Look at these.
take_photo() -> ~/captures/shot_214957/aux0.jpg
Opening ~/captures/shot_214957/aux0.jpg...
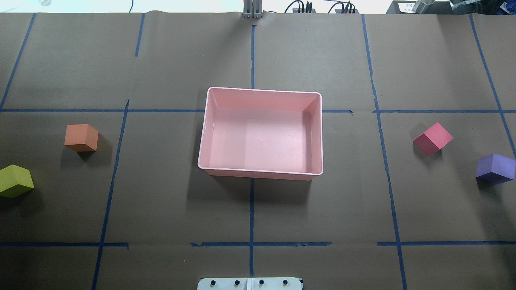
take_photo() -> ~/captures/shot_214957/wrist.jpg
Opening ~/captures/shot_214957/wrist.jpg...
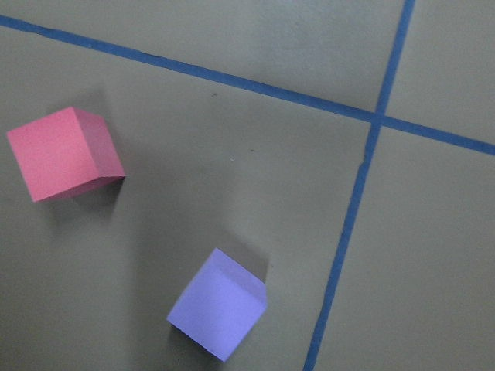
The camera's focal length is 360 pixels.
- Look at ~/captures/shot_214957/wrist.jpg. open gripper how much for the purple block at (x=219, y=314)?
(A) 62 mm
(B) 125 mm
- A
